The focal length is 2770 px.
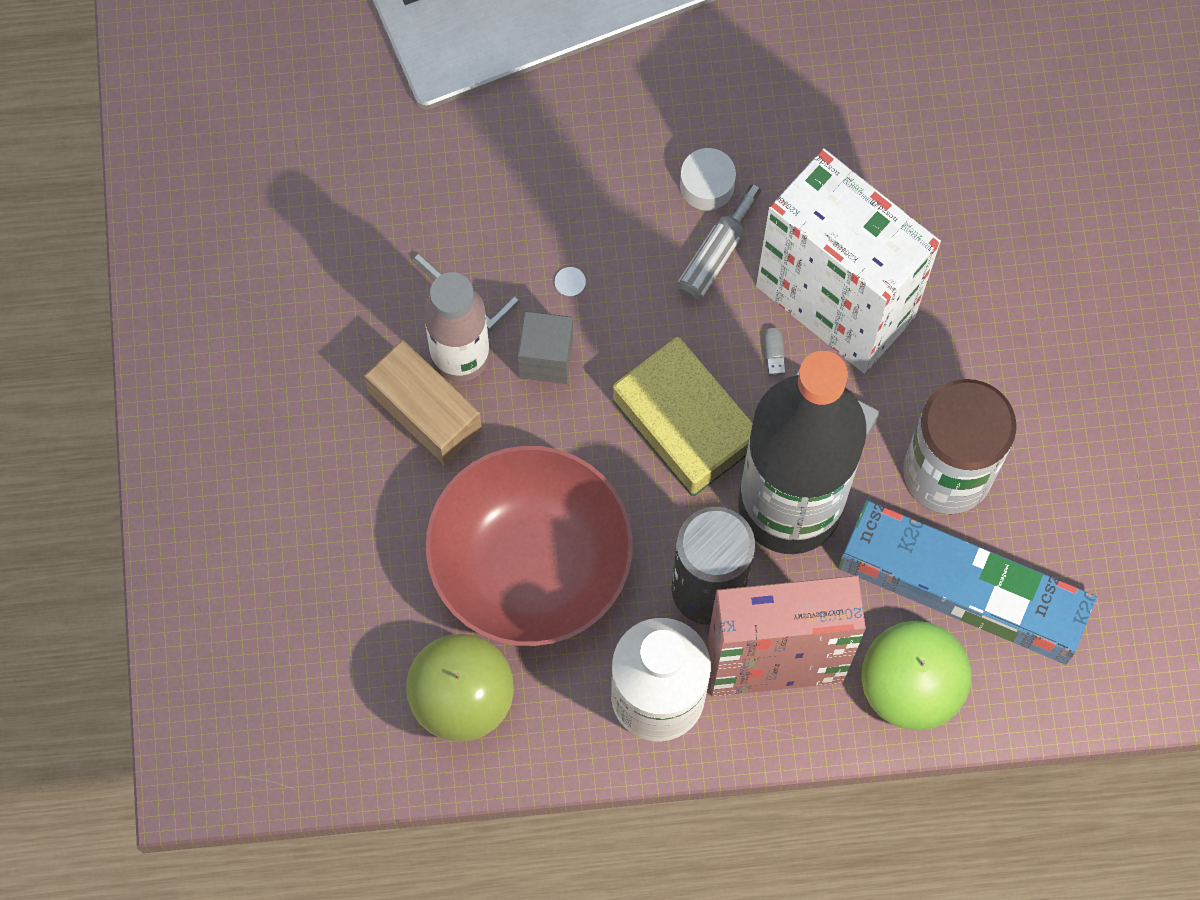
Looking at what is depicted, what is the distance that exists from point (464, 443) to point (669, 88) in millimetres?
324

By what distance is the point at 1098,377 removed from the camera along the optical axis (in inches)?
80.75

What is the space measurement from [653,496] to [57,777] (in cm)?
82.3

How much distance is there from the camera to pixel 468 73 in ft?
6.914

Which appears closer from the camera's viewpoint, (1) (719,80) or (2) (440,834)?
(1) (719,80)

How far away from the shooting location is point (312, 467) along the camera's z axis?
2.029m

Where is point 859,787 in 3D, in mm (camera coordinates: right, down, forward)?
(241, 314, 2578)

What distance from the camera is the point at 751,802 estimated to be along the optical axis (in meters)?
2.573

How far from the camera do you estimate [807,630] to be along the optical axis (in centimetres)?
181.8

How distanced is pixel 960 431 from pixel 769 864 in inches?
30.04

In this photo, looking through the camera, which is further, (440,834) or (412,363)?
(440,834)

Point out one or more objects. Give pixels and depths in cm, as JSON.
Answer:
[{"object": "block", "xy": [423, 402], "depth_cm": 199.9}, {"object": "screwdriver", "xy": [716, 249], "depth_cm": 205.7}]

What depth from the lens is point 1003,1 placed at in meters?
2.139

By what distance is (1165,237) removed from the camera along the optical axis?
2.083m

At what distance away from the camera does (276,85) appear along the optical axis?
211.7cm

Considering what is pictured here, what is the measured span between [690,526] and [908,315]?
269 millimetres

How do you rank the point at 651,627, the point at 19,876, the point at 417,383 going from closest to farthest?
the point at 651,627
the point at 417,383
the point at 19,876

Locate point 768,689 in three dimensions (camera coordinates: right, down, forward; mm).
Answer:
(120, 171, 1976)
